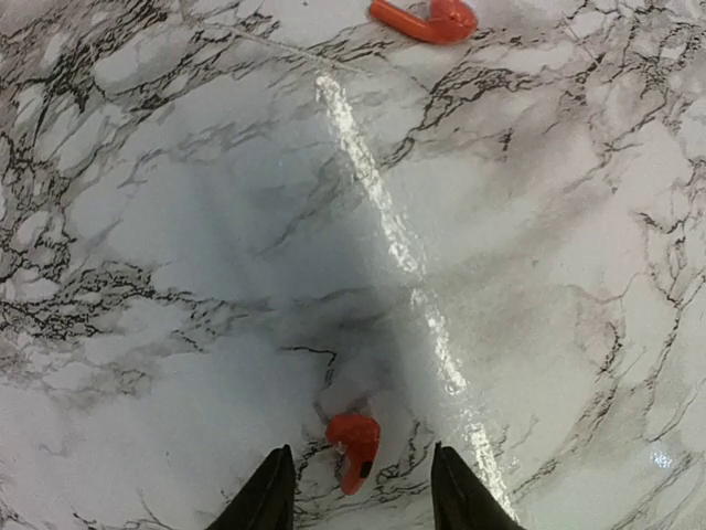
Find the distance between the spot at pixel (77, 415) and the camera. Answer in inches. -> 4
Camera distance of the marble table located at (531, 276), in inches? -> 4
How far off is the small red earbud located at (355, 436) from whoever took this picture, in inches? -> 4
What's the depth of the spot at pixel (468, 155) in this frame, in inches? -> 4
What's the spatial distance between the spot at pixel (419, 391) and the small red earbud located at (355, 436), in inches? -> 1
